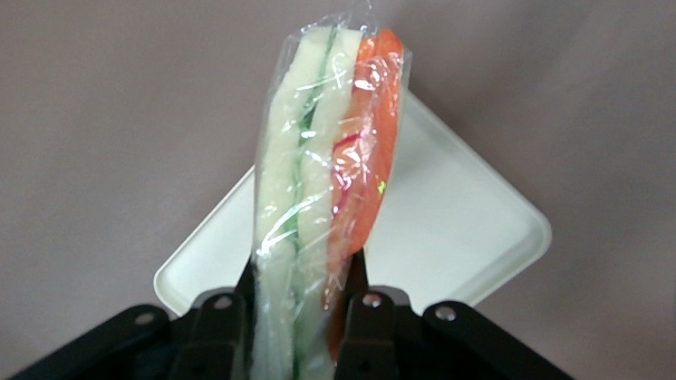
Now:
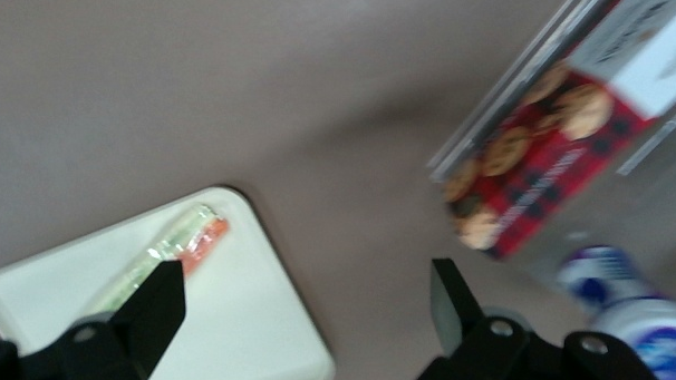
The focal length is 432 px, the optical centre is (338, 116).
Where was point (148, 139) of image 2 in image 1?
[258, 52]
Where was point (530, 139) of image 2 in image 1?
out of view
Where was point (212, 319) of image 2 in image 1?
[397, 228]
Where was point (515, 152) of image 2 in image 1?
out of view
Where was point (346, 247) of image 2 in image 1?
[515, 76]
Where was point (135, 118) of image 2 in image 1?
[237, 35]
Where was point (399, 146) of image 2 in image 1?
out of view
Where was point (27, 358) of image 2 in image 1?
on the gripper
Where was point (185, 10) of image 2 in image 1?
out of view
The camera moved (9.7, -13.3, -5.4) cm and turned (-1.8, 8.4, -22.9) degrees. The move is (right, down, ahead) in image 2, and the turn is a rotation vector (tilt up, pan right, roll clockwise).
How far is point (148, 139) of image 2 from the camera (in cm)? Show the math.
Match in image 1: (258, 52)
Lens distortion: small
Corrected for the turn = (258, 52) rotated by (1.8, -8.4, 22.9) degrees = (227, -4)
Parallax in y = -4 - 139 = -143 px
Pixels from centre = -4 - 116 = -120 px
Depth = (focal length * move down - pixels from centre * move ahead) / parallax = (432 * (-13.3) - (-120) * (-5.4)) / (-143) = (-5745.6 - 648) / (-143) = -6393.6 / (-143) = 44.7 cm
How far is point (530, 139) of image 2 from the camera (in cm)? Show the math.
Match in image 1: out of view, so can't triangulate
Estimated depth: about 30.9 cm
